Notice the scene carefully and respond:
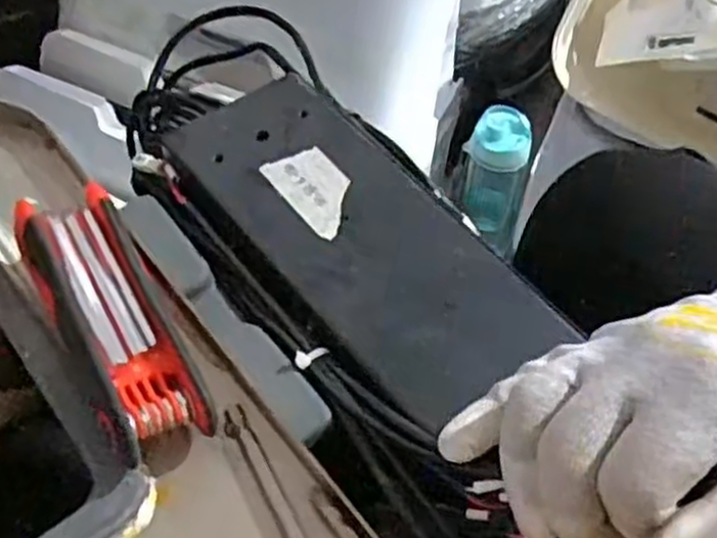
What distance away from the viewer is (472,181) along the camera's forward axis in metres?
1.031

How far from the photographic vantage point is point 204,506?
295 millimetres

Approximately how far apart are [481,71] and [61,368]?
2.951 feet

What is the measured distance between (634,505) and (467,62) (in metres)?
0.927

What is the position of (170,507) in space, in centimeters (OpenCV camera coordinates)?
(-6.7, 8.5, 29.3)

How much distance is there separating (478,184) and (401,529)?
0.781 metres

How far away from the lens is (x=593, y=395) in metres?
0.255

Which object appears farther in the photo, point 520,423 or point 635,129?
point 635,129

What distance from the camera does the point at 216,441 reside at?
1.007 feet

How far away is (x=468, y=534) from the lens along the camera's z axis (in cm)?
29.1

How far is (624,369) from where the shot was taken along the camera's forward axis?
0.838 feet

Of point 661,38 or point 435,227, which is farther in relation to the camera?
point 661,38

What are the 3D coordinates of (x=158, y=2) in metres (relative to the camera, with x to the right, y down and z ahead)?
(-0.215, -0.287, 0.870)

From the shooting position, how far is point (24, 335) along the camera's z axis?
1.062 ft

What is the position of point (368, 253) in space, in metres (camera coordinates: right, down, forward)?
(0.005, -0.007, 0.355)

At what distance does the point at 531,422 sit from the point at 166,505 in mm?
133

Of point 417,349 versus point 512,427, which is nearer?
point 512,427

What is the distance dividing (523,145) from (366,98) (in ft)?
0.598

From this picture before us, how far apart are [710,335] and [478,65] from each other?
91.0cm

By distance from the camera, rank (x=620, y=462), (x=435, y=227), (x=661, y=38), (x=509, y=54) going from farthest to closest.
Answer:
(x=509, y=54) > (x=661, y=38) > (x=435, y=227) > (x=620, y=462)

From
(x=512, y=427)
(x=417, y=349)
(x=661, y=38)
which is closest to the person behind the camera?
(x=512, y=427)

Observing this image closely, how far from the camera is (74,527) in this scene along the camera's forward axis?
279 mm

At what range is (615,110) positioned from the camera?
0.959 metres
